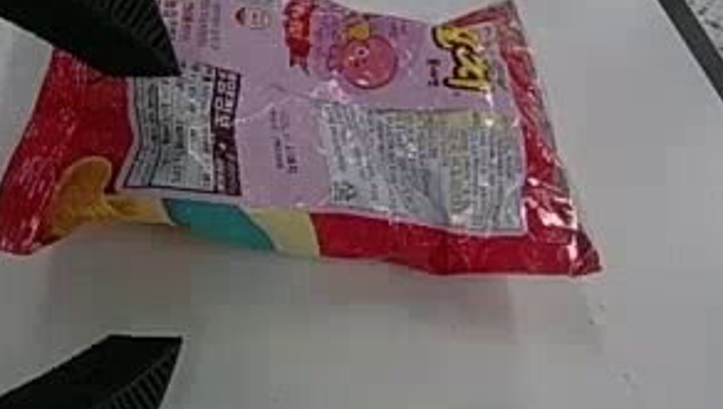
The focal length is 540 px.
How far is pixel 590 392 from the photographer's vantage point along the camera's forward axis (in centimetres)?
24.6

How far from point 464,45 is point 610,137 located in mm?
152

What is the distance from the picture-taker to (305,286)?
8.91 inches

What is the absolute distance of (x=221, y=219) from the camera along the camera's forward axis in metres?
0.192

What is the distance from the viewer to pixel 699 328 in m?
0.289

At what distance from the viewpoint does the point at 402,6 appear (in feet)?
1.163

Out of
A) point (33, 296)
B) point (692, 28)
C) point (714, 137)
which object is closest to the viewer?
point (33, 296)

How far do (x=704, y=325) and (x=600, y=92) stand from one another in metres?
0.169

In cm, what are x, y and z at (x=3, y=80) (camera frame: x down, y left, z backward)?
(-5.3, 15.2, -22.8)

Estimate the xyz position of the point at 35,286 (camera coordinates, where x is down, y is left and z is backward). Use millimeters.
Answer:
(29, 116, -191)

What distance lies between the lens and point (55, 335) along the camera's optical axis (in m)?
0.186

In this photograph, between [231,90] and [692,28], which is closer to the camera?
[231,90]

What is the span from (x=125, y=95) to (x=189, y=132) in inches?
1.11

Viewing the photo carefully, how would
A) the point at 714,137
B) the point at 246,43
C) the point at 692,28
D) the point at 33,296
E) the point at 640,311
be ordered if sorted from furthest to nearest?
the point at 692,28, the point at 714,137, the point at 640,311, the point at 246,43, the point at 33,296

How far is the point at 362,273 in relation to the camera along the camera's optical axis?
0.239m

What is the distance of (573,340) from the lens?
10.12 inches

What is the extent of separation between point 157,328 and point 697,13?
9.099ft

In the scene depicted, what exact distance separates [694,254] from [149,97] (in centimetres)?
31.2

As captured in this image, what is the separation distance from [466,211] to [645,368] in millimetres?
127

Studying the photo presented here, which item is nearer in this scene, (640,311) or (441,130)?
(441,130)

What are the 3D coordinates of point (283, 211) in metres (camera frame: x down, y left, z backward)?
(0.003, 0.029, -0.199)

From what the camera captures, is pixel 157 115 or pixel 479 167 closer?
pixel 157 115

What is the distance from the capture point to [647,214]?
32.5 cm
